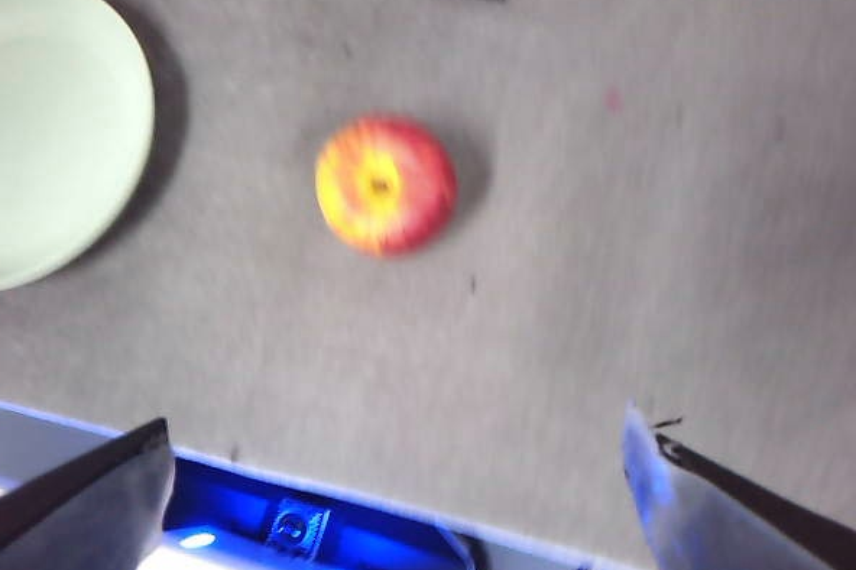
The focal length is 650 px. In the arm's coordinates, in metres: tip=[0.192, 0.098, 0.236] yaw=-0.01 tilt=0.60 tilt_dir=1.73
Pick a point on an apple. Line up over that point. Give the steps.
Apple: pixel (385, 172)
Spot straight below the gripper: (445, 450)
Gap right in the picture ≈ -0.027 m
Gap up in the picture ≈ 0.132 m
Picture right, in the arm's axes = (cos(yaw), sin(yaw)) = (cos(-0.01), sin(-0.01)) = (1.000, -0.010)
Picture up, in the arm's axes = (-sin(yaw), cos(yaw)) = (0.010, 1.000)
Move = gap right × picture right + gap up × picture up = -0.027 × (1.000, -0.010) + 0.132 × (0.010, 1.000) = (-0.026, 0.132) m
Goal = tip + move = (0.192, 0.098) + (-0.026, 0.132) = (0.166, 0.230) m
Distance to move = √((-0.026)² + 0.132²) = 0.135 m
Lined up before moving (within 0.02 m)? 0.135 ≥ 0.02, so no
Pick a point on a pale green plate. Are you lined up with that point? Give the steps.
Pale green plate: pixel (41, 71)
Spot straight below the gripper: (445, 450)
Gap right in the picture ≈ -0.255 m
Gap up in the picture ≈ 0.231 m
Picture right, in the arm's axes = (cos(yaw), sin(yaw)) = (cos(-0.01), sin(-0.01)) = (1.000, -0.010)
Picture up, in the arm's axes = (-sin(yaw), cos(yaw)) = (0.010, 1.000)
Move = gap right × picture right + gap up × picture up = -0.255 × (1.000, -0.010) + 0.231 × (0.010, 1.000) = (-0.253, 0.234) m
Goal = tip + move = (0.192, 0.098) + (-0.253, 0.234) = (-0.061, 0.332) m
Distance to move = √((-0.253)² + 0.234²) = 0.345 m
Lined up (within 0.02 m)? 0.345 ≥ 0.02, so no
